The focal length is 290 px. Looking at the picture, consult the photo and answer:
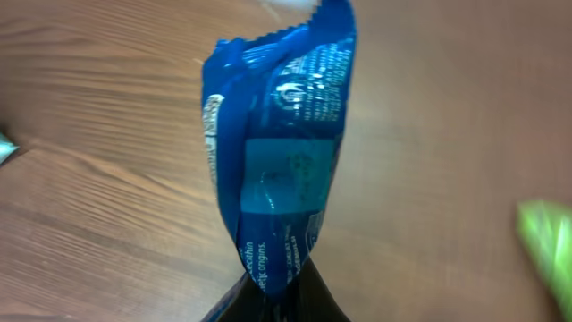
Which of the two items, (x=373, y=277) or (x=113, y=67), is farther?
(x=113, y=67)

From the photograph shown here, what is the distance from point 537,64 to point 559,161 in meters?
0.10

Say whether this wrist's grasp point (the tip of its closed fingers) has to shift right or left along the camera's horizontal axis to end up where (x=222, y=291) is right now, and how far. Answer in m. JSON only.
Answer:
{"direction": "left", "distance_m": 0.061}

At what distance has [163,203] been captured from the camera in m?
0.29

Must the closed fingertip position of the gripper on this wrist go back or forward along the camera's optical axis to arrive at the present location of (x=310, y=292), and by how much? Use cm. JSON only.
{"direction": "back", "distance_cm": 2.9}

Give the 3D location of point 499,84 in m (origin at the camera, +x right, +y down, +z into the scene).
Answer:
(0.213, -0.074, 0.284)

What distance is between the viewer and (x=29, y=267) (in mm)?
298

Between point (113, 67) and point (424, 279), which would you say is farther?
point (113, 67)

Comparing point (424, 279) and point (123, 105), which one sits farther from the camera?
point (123, 105)

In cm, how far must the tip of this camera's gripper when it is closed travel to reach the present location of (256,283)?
2.7

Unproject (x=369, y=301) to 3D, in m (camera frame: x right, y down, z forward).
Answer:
(0.084, 0.138, 0.280)

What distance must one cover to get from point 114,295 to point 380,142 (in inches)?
12.18

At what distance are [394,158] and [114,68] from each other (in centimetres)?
30.4

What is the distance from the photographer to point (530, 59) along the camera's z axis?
0.930ft

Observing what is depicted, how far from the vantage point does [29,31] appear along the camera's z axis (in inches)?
12.22

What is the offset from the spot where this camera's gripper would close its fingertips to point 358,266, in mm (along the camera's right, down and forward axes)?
(74, 69, 187)

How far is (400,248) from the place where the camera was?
281mm

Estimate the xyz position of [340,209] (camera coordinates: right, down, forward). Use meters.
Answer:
(0.057, 0.049, 0.286)

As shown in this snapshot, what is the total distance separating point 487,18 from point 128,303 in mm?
462

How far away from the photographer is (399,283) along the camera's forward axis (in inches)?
11.01

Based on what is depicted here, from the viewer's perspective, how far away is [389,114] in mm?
288

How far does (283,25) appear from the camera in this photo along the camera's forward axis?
0.974ft

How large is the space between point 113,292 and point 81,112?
0.19 meters

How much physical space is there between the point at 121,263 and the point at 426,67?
36.6 cm

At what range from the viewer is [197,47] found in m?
0.30
